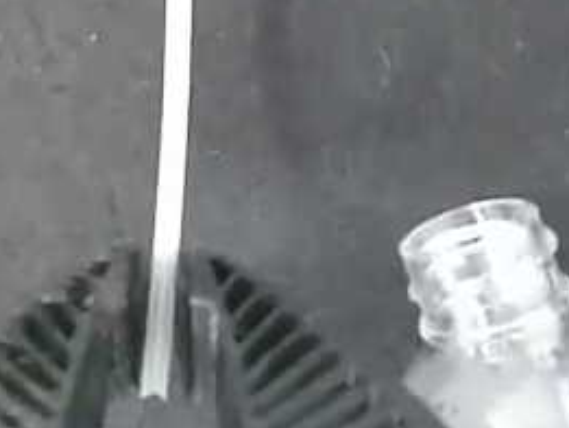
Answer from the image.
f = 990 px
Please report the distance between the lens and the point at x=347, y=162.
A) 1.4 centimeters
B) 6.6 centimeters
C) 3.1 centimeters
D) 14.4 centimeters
D
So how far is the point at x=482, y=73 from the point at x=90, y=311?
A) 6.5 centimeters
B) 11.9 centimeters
A
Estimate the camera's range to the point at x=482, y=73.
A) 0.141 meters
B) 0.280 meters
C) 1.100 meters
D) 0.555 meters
A
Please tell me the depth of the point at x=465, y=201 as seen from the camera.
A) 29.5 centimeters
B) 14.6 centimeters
B
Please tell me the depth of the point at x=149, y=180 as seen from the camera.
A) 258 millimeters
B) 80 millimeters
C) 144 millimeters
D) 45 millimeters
C
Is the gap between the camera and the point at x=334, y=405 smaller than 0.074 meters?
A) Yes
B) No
B
